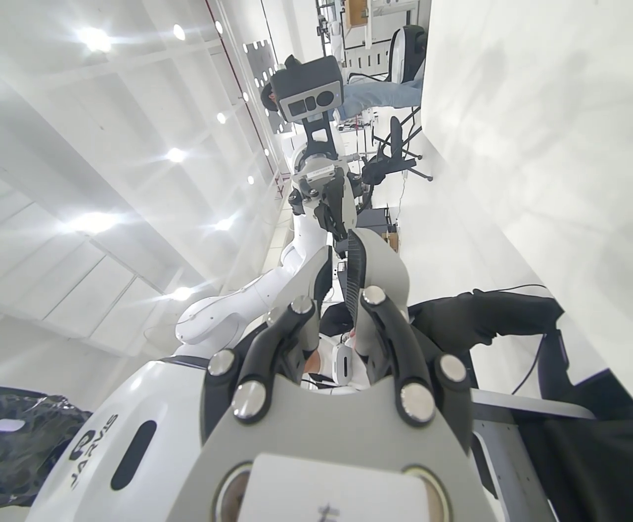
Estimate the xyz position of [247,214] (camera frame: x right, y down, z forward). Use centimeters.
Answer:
(-210.9, -70.3, 526.5)

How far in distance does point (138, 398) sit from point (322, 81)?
1.676 feet

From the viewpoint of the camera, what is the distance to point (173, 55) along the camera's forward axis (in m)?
3.909

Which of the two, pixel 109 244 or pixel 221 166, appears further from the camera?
pixel 221 166

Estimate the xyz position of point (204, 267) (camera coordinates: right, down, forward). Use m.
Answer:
(-2.526, 0.444, 4.228)

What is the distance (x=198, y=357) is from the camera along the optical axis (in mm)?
477

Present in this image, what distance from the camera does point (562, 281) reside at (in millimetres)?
153

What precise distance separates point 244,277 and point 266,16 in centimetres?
551.7

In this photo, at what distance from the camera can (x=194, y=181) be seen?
414.5 centimetres

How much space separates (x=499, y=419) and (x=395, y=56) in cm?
296.9

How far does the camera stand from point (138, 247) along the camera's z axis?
3.587 m

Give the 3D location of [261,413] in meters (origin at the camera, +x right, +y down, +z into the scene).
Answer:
(-0.018, 0.042, 0.055)

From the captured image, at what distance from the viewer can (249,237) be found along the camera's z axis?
5.208 m

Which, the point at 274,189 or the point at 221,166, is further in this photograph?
the point at 274,189

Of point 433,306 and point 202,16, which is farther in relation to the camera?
point 202,16

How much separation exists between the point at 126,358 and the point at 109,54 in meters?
4.410

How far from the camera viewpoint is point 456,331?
2.432ft

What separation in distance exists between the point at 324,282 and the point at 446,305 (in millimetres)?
822

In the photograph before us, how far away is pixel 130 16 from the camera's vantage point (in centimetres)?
335.0

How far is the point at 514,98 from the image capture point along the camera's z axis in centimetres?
18.5

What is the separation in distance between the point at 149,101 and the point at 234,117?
1.779 metres

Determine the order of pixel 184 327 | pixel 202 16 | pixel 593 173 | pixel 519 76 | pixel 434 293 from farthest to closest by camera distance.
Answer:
pixel 202 16
pixel 434 293
pixel 184 327
pixel 519 76
pixel 593 173

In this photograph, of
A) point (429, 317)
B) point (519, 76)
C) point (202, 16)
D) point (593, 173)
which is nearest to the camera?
point (593, 173)
